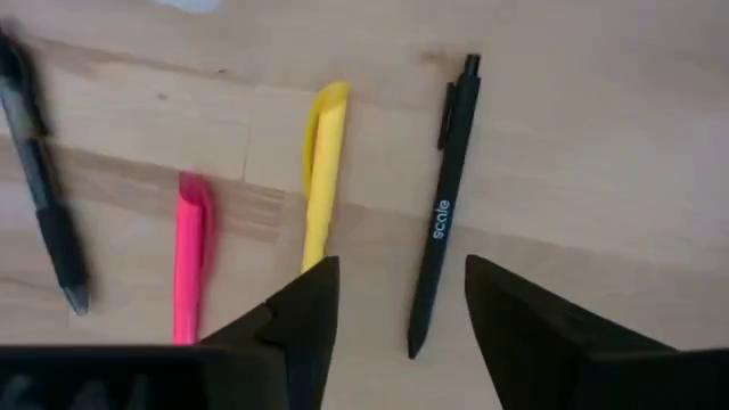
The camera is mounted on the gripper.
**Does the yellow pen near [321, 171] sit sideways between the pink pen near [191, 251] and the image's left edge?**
no

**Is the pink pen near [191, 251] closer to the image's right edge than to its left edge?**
no

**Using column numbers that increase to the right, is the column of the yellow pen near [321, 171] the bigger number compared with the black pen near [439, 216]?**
no

